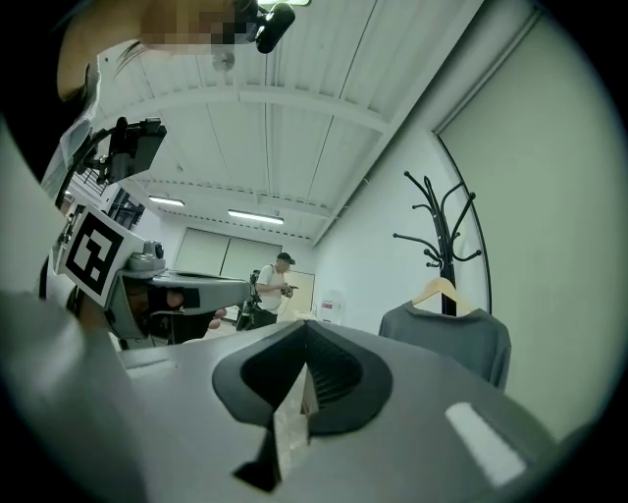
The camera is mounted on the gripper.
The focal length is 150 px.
Estimate the distance from the camera to the spot at pixel column 335, row 159. Round it. Answer: 1.8 m
Quick check: how far is the spot at pixel column 243, row 122 from the spot at pixel column 383, row 159? Round it. Answer: 1.7 m
Check if the spot at pixel column 366, row 141 is closer to camera than the spot at pixel column 387, row 266. Yes or no? Answer: no
Range to the spot at pixel column 319, row 246? Round it. Answer: 4.3 m
